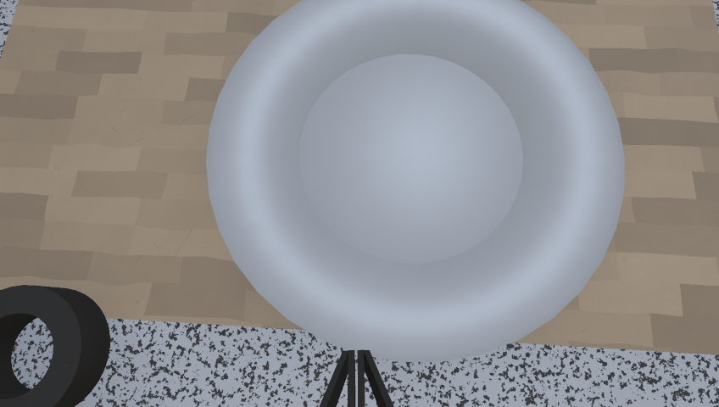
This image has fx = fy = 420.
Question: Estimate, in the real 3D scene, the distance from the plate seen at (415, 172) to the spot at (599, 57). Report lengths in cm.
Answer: 11 cm

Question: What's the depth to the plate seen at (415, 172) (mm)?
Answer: 196 mm

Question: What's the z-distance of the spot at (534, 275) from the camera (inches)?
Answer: 7 in

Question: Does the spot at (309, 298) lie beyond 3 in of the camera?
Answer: yes

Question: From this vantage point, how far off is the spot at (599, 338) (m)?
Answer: 0.18 m

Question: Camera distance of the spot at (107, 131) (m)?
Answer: 0.21 m

